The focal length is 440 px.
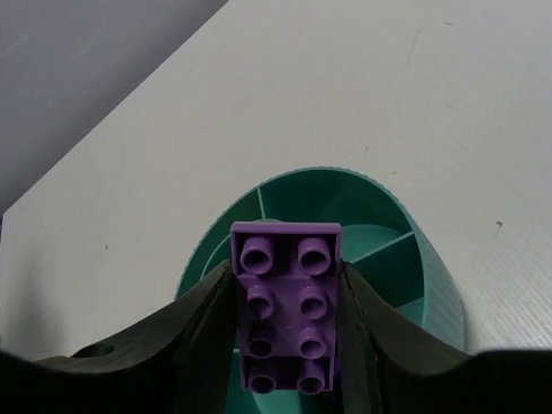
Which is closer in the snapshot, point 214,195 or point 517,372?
point 517,372

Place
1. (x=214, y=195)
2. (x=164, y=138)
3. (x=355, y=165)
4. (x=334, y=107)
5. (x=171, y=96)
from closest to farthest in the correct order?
(x=355, y=165) → (x=334, y=107) → (x=214, y=195) → (x=164, y=138) → (x=171, y=96)

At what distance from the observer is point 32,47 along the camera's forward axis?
62.2cm

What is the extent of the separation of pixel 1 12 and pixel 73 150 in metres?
0.193

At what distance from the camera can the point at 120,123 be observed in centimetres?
63.3

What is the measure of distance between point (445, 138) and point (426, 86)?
2.29 inches

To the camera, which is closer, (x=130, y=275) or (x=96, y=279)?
(x=130, y=275)

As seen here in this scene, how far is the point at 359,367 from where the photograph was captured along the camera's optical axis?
85 millimetres

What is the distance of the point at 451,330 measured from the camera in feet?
0.650

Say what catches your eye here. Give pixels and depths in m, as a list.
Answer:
- purple lego (287,308): 0.136 m
- teal bowl (442,284): 0.194 m

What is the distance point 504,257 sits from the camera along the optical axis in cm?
25.3

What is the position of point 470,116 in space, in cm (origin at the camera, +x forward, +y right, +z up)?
(31.3, 14.2, 6.6)

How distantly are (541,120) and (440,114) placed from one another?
0.236ft

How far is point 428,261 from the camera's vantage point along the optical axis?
184 mm

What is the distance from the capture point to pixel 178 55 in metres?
0.630

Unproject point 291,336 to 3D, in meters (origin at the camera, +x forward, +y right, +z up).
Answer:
(0.138, 0.005, -0.041)

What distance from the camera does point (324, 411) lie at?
189 millimetres

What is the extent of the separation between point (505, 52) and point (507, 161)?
0.320 feet
